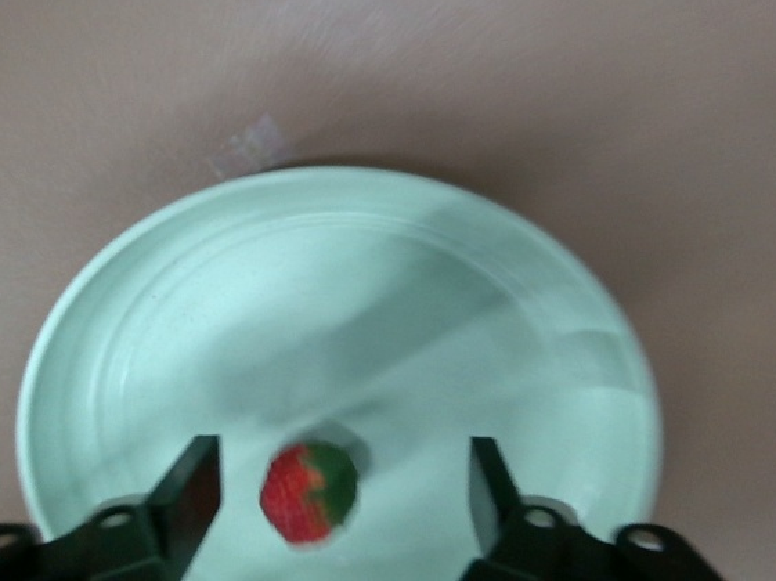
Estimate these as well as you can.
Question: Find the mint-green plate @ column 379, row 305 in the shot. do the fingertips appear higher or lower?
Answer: lower

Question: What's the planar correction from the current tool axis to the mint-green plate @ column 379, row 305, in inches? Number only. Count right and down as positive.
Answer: [0.4, -1.7]

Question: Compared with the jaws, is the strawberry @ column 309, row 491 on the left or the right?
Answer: left

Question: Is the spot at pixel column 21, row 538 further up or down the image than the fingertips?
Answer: down

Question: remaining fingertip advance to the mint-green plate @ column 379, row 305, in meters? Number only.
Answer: 0.018

